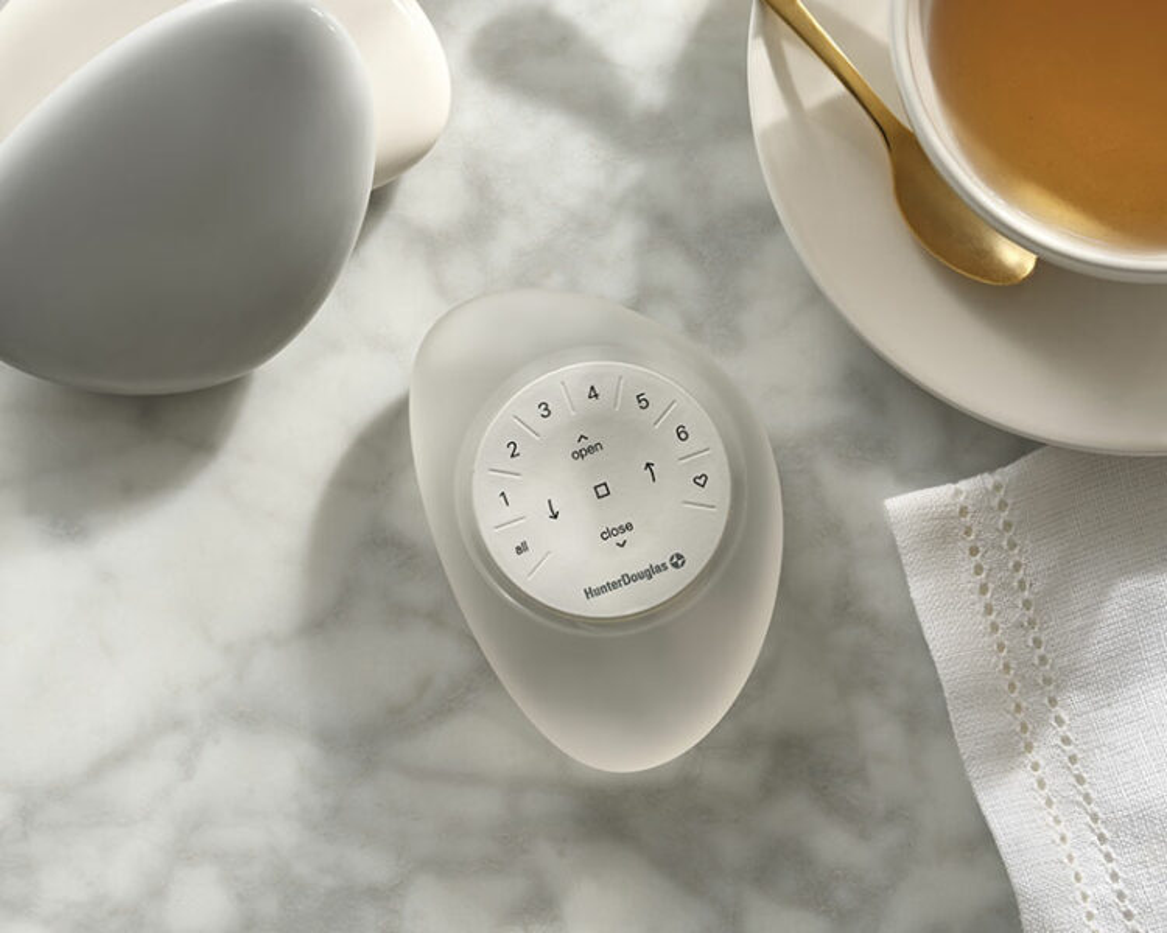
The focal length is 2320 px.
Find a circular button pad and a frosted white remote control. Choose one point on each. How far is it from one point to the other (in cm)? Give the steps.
Circular button pad: at (602, 490), depth ≈ 44.6 cm
Frosted white remote control: at (598, 520), depth ≈ 44.6 cm
Offset in the image plane ≈ 0.6 cm
Depth offset = 44.6 - 44.6 = 0.0 cm
Total distance = sqrt(offset in the image plane^2 + depth offset^2) = sqrt(0.6^2 + 0.0^2) = 0.6 cm
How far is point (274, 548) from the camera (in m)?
0.482
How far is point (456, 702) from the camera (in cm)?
48.1
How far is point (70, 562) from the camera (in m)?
0.480
